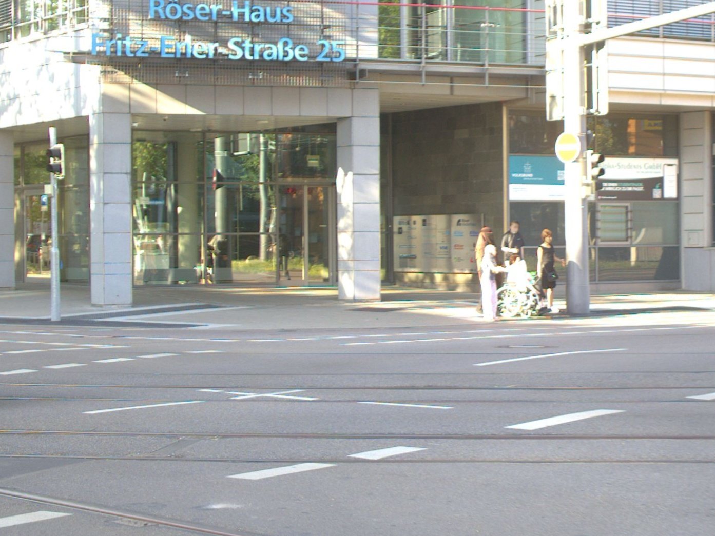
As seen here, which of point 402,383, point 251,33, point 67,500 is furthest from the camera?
point 251,33

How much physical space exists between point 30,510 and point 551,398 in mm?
6788

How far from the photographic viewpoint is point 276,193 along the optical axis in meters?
47.0

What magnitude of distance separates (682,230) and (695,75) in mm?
4276

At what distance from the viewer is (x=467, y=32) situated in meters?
38.2

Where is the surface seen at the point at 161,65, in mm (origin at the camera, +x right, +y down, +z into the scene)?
(-3959, -4082, 35663)

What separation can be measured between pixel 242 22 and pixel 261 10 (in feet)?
4.57

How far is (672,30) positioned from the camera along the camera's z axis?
38.9m

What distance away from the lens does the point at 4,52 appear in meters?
40.6

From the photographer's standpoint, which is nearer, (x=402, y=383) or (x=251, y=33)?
(x=402, y=383)

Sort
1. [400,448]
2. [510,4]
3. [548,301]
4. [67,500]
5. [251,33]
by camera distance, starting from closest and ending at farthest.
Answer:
[67,500]
[400,448]
[548,301]
[251,33]
[510,4]

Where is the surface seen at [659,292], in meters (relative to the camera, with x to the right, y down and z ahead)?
(6.85, 0.54, 39.74)

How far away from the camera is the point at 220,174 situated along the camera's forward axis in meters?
41.2

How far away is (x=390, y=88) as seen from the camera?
3715 cm

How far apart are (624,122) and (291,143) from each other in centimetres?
792

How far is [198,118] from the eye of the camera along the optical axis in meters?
37.6

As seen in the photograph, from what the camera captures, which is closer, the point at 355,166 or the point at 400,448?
the point at 400,448

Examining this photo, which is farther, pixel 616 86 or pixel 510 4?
pixel 510 4

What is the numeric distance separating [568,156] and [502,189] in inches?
67.1

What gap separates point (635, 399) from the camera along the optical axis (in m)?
15.0

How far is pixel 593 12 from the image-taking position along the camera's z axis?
34898 millimetres

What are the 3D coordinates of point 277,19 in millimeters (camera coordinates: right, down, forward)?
(-1577, -4902, 34860)

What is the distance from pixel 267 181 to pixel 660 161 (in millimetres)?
9311
